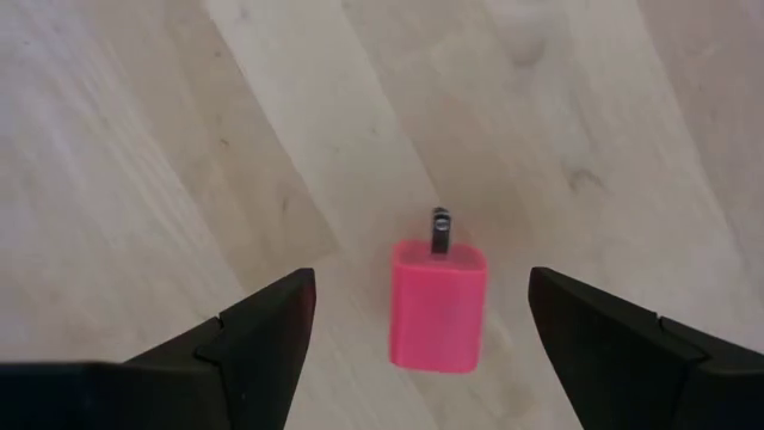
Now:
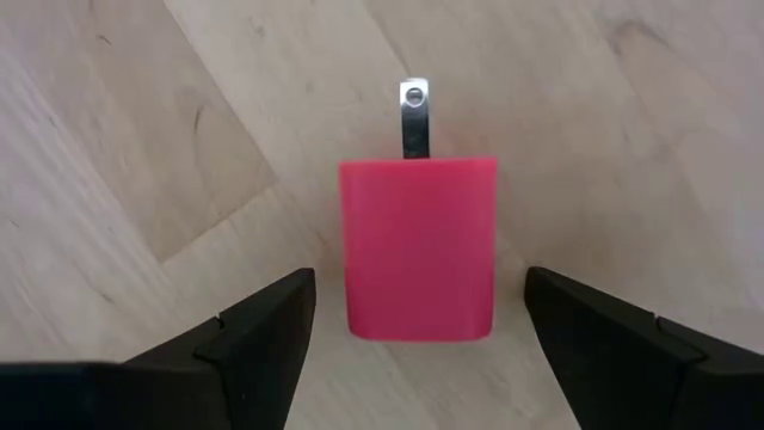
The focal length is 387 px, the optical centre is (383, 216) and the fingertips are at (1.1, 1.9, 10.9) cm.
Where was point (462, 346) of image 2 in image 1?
[458, 374]
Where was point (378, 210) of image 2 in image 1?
[418, 297]
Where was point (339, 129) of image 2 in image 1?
[387, 220]
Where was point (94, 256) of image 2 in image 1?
[201, 287]
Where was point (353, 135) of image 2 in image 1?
[396, 224]
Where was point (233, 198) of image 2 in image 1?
[305, 256]
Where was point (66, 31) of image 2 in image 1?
[199, 134]
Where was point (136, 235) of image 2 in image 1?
[233, 275]
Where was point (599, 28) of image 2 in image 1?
[563, 171]
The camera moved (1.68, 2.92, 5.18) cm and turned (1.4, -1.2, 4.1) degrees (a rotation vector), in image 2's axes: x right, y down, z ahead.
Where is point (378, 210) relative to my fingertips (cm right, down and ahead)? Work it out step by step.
Match in image 1: (418, 297)
Lens distortion: small
Without the rotation = (418, 297) rotated by (-1.4, 1.2, -4.1) degrees = (432, 304)
Parallax in y = 304 − 210 = 94 px
Pixels from centre = 304 − 216 = 88 px
Depth = (focal length × move down − pixels from centre × move ahead) ÷ parallax = (387 × 2.92 − 88 × 5.18) ÷ 94 = (1130.04 − 455.84) ÷ 94 = 674.2 ÷ 94 = 7.2 cm
Right of the camera = (x − centre x) × depth ÷ focal length = (378 − 383) × 7.2 ÷ 387 = -0.1 cm
Down from the camera = (y − centre y) × depth ÷ focal length = (210 − 216) × 7.2 ÷ 387 = -0.1 cm
From the fingertips = (right, down, depth) − fingertips = (-0.1, -0.1, 7.2) − (1.1, 1.9, 10.9) = (-1.2, -2.0, -3.7) cm
Between the fingers? no
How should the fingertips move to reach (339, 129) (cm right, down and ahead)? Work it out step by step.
Match in image 1: (387, 220)
Lens distortion: small
Without the rotation = (387, 220) rotated by (-1.4, 1.2, -4.1) degrees = (396, 229)
Parallax in y = 229 − 129 = 100 px
Pixels from centre = 229 − 216 = 13 px
Depth = (focal length × move down − pixels from centre × move ahead) ÷ parallax = (387 × 2.92 − 13 × 5.18) ÷ 100 = (1130.04 − 67.34) ÷ 100 = 1062.7 ÷ 100 = 10.6 cm
Right of the camera = (x − centre x) × depth ÷ focal length = (339 − 383) × 10.6 ÷ 387 = -1.2 cm
Down from the camera = (y − centre y) × depth ÷ focal length = (129 − 216) × 10.6 ÷ 387 = -2.4 cm
From the fingertips = (right, down, depth) − fingertips = (-1.2, -2.4, 10.6) − (1.1, 1.9, 10.9) = (-2.3, -4.3, -0.3) cm
Between the fingers? no
